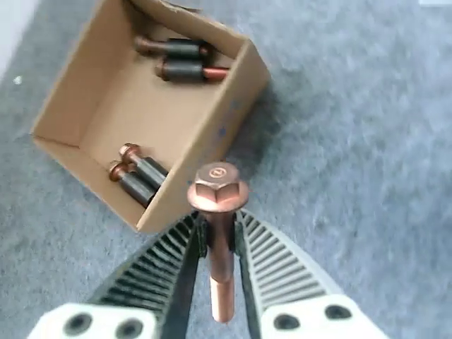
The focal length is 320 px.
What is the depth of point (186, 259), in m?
0.10
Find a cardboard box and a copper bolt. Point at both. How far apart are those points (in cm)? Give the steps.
Cardboard box: pixel (109, 102), depth ≈ 31.9 cm
Copper bolt: pixel (217, 193), depth ≈ 11.0 cm
Difference in the image plane ≈ 13.7 cm
Depth difference = 31.9 − 11.0 = 20.9 cm
Straight-line distance = √(difference in the image plane² + depth difference²) = √(13.7² + 20.9²) = 25.0 cm
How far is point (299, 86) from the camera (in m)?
0.25
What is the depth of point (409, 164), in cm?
21.2
